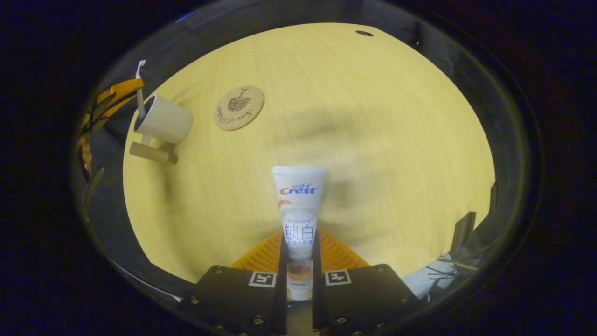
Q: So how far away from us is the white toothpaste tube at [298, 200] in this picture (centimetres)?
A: 10.9 cm.
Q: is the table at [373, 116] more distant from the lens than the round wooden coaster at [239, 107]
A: No.
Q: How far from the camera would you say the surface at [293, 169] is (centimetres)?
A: 10.5 cm.
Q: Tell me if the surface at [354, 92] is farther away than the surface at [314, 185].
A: Yes.
